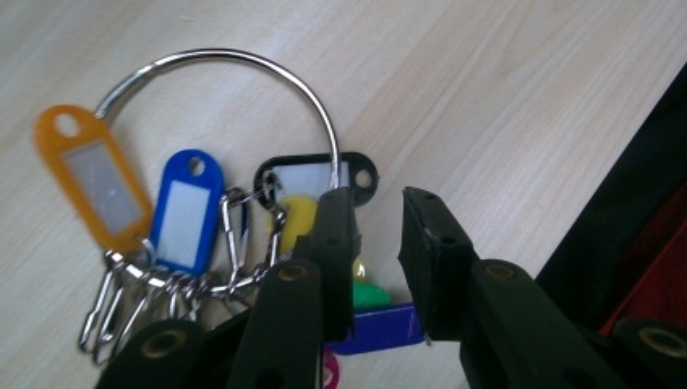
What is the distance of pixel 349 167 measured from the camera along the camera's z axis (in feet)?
0.455

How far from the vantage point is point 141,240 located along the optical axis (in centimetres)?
11.9

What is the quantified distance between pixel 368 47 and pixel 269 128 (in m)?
0.051

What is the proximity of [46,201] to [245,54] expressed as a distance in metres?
0.085

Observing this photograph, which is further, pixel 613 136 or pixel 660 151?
pixel 660 151

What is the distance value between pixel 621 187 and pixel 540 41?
137 millimetres

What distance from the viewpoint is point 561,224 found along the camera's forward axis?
6.34 inches

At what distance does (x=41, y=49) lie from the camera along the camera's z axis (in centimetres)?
11.6

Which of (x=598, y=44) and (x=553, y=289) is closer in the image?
(x=598, y=44)

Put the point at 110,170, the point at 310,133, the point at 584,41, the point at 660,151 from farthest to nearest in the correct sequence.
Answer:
the point at 660,151, the point at 584,41, the point at 310,133, the point at 110,170

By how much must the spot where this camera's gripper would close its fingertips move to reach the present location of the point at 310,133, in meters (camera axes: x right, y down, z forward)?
(-0.022, -0.031, 0.023)

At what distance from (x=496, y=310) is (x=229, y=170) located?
0.102 metres

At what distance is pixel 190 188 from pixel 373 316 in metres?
0.080

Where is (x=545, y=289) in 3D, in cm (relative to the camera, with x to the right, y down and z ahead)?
(13.7, 6.4, 23.8)

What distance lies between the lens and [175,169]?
12.1 centimetres

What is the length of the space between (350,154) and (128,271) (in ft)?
0.291

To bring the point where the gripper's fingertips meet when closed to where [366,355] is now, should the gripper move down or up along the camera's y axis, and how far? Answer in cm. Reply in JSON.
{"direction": "down", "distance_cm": 5.8}

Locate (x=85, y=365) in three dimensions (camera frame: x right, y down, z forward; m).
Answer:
(-0.090, 0.060, 0.122)

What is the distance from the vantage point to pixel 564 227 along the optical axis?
0.161 meters

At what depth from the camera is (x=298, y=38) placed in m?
0.134

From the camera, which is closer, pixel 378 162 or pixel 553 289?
pixel 378 162

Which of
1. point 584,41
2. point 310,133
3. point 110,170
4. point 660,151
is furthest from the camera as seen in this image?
point 660,151

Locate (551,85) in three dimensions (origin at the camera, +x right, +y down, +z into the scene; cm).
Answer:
(9.4, -5.0, 15.8)

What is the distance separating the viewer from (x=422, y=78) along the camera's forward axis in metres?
0.145

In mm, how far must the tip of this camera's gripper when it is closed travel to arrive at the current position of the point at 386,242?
34

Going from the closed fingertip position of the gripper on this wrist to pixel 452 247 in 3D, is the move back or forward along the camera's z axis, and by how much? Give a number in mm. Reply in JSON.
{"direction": "back", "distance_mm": 39}

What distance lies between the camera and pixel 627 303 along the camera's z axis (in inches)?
8.40
